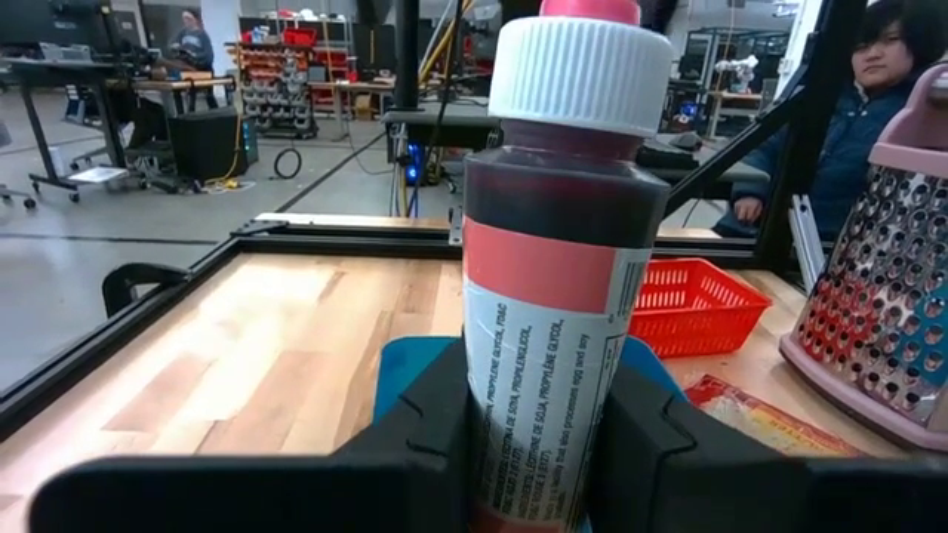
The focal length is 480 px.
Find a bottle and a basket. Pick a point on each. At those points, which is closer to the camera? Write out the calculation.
Bottle: pixel (565, 206), depth ≈ 6.2 cm
Basket: pixel (686, 293), depth ≈ 53.0 cm
Compare the depths: 6.2 < 53.0
Closer: bottle
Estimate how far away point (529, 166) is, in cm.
6.3
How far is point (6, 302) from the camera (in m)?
2.14
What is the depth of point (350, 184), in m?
4.01
